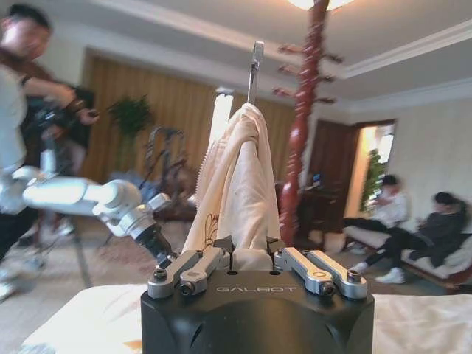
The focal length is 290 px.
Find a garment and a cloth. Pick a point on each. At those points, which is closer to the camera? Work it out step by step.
Garment: at (391, 214), depth ≈ 410.0 cm
Cloth: at (411, 324), depth ≈ 92.8 cm
Comparison: 92.8 < 410.0
Closer: cloth
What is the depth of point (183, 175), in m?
4.394
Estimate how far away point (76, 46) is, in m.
4.017
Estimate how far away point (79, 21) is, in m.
3.843
